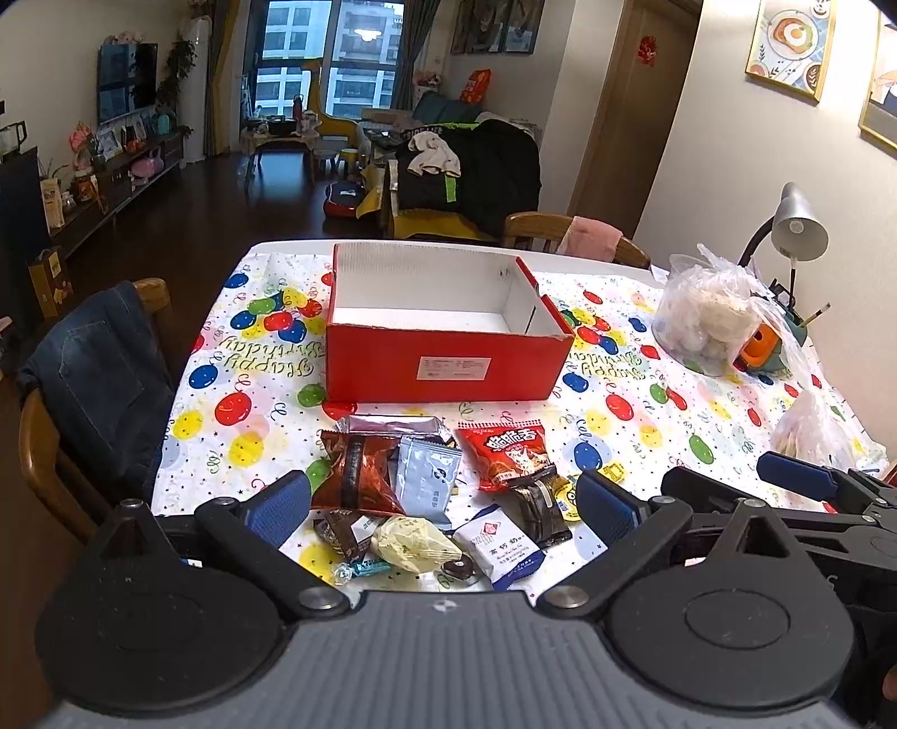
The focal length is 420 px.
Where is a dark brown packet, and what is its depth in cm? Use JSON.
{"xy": [543, 525], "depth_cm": 36.9}
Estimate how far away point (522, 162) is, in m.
2.07
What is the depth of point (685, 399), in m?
0.60
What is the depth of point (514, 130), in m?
2.00
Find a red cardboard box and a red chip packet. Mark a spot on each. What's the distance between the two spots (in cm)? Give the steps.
Red cardboard box: at (503, 345), depth: about 45.8 cm
Red chip packet: at (509, 449), depth: about 42.5 cm
Difference in the image plane: about 10.9 cm
Depth difference = 45.8 - 42.5 = 3.3 cm
Distance = sqrt(difference in the image plane^2 + depth difference^2) = sqrt(10.9^2 + 3.3^2) = 11.4 cm
